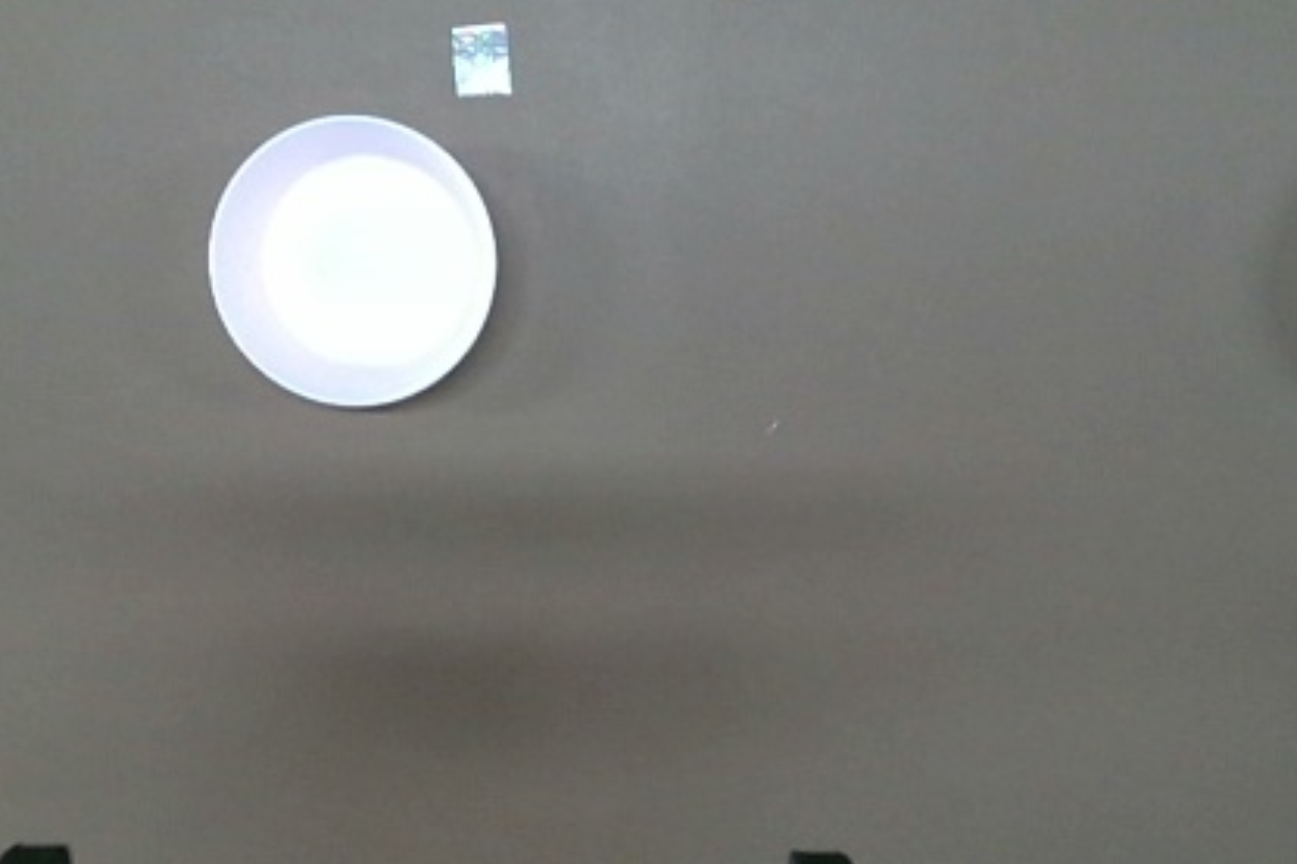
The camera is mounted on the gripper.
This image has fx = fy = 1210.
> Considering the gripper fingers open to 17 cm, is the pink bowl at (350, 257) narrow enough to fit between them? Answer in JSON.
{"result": true}
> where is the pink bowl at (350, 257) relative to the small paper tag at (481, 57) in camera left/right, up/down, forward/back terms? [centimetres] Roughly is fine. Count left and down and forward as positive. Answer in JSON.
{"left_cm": 6, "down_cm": 9, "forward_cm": 1}
